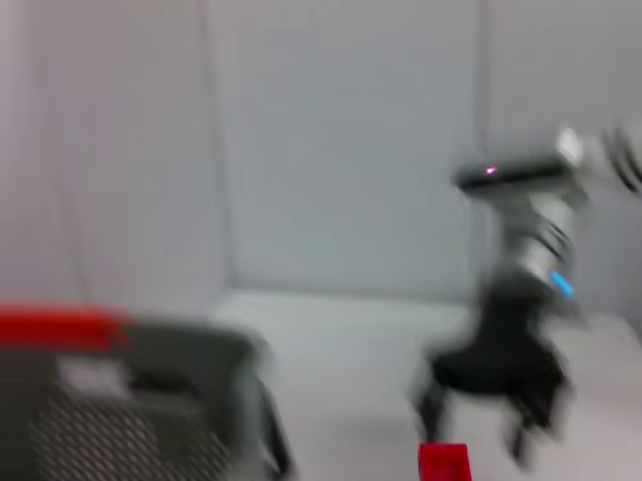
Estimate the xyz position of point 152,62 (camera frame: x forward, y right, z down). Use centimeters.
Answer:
(71.7, -18.9, -21.3)

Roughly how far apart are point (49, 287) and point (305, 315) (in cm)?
44.1

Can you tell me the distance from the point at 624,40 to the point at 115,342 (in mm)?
702

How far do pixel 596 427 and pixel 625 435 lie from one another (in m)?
0.03

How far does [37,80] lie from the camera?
0.54 m

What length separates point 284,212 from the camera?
94.2cm

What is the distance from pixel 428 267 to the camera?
0.91 metres

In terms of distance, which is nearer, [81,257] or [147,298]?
[81,257]

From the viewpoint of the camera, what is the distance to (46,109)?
550 millimetres

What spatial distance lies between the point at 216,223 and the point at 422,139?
322mm

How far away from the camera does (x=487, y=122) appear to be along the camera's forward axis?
2.741 ft

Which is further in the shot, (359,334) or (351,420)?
(359,334)

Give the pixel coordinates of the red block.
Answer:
(441,465)

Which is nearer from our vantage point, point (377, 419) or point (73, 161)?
point (73, 161)

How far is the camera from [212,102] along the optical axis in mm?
873

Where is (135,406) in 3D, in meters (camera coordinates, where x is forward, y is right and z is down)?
(0.456, -0.133, 0.120)

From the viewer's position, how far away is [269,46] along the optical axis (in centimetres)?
86.9

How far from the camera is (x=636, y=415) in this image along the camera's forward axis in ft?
2.15
